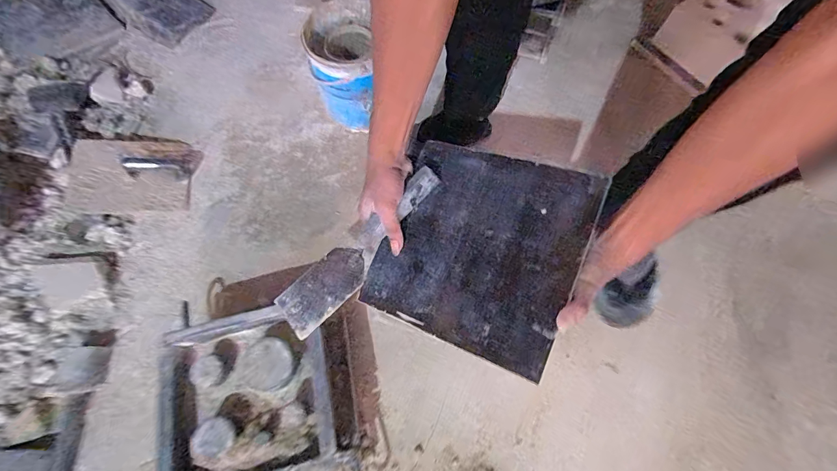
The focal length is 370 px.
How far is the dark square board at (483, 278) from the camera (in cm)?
44.7
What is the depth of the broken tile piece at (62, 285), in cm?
68.5
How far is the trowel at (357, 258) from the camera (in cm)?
48.3
